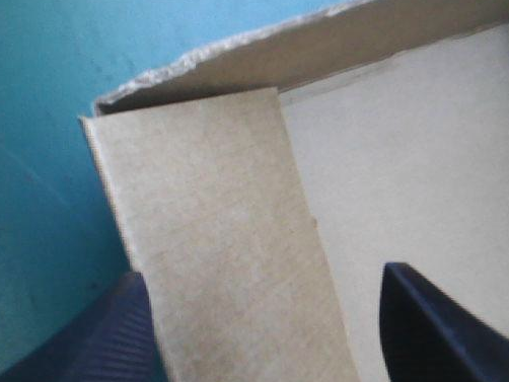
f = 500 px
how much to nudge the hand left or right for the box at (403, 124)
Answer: That's 3.1 inches to the right.
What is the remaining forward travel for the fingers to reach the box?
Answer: That'd be 6.5 inches.
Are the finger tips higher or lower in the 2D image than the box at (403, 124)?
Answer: The finger tips are lower in the 2D image.
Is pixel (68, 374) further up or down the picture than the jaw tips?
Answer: In the picture, pixel (68, 374) appears further down.
